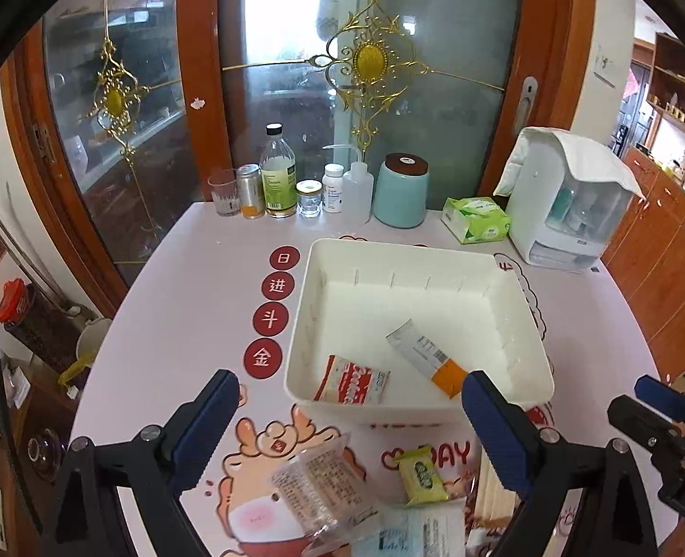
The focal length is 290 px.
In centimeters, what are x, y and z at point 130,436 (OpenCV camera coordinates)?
(-29.7, 21.3, 27.3)

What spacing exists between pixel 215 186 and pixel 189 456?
60.8 centimetres

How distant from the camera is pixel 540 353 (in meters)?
0.299

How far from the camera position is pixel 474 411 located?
93mm

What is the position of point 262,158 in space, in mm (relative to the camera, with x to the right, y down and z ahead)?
(-158, -240, 524)

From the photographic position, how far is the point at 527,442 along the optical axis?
0.060 metres

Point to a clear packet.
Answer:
(323,498)

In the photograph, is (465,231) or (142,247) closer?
(465,231)

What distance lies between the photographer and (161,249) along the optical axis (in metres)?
0.538

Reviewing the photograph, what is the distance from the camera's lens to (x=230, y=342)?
1.294ft

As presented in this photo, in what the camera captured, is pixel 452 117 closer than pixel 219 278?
No

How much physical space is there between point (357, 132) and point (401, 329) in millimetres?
424

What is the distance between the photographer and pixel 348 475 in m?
0.240

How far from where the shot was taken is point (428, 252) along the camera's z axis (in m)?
0.422

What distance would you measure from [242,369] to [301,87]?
0.535 m

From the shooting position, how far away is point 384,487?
26.6 centimetres

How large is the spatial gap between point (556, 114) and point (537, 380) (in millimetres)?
576

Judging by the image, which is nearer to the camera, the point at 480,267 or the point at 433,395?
the point at 433,395
